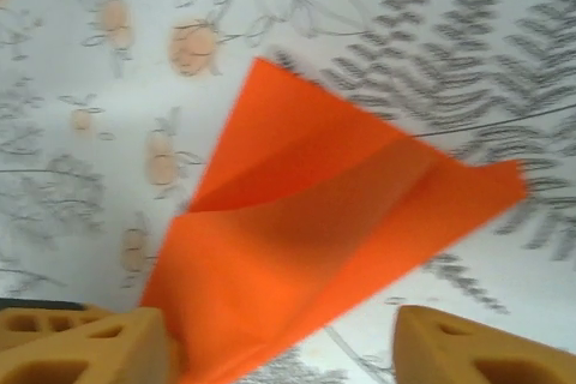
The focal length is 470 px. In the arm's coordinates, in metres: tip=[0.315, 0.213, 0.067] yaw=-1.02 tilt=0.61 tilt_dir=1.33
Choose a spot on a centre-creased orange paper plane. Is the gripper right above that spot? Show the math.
Centre-creased orange paper plane: at (319, 202)
Going straight down, the gripper lands at: (354, 268)
Gap right in the image ≈ -0.010 m
Gap up in the image ≈ 0.019 m
Image right, in the arm's axes = (cos(yaw), sin(yaw)) = (cos(-1.02), sin(-1.02)) = (0.523, -0.852)
Image up, in the arm's axes = (-sin(yaw), cos(yaw)) = (0.852, 0.523)
Move = gap right · image right + gap up · image up = -0.010 · (0.523, -0.852) + 0.019 · (0.852, 0.523) = (0.011, 0.018) m
Target = tip + move = (0.315, 0.213) + (0.011, 0.018) = (0.326, 0.231) m
Distance to move = √(0.011² + 0.018²) = 0.021 m
Lined up (within 0.02 m)? 0.021 ≥ 0.02, so no
